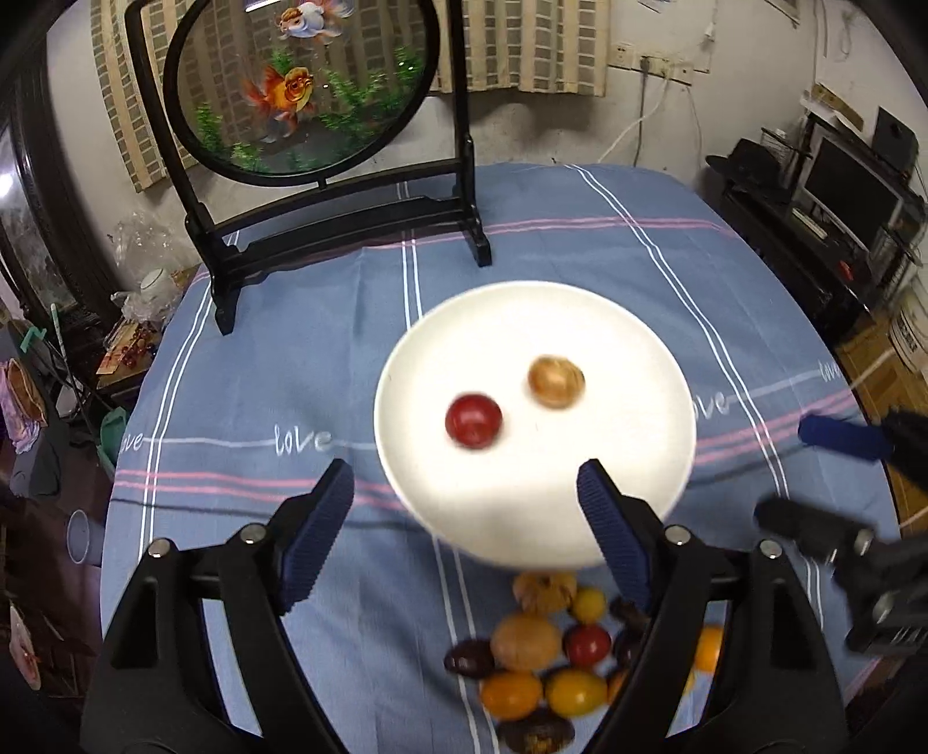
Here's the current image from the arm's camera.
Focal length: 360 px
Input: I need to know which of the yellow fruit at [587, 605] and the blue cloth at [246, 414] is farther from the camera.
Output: I'd go with the blue cloth.
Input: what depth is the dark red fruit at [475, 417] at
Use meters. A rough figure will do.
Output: It's about 0.25 m away.
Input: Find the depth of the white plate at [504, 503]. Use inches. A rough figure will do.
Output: About 10 in.
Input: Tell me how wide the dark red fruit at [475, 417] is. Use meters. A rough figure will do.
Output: Looks like 0.04 m.
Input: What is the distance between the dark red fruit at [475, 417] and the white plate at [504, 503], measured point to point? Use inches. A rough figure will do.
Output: Estimated: 3 in.
